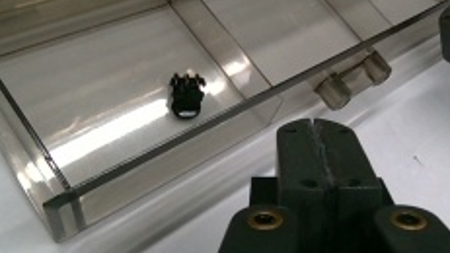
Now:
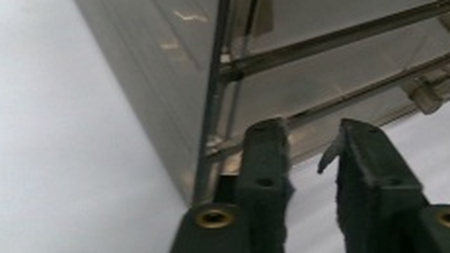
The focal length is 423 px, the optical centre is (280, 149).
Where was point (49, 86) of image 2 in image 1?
out of view
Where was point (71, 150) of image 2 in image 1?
out of view
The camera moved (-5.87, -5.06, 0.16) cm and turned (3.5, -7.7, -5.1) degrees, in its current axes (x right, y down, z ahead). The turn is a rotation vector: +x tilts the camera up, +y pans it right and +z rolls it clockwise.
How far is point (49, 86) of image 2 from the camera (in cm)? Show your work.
Same point in image 1: out of view, so can't triangulate
Depth ≈ 15.8 cm
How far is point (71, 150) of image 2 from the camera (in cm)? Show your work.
Same point in image 1: out of view, so can't triangulate
Depth ≈ 14.6 cm
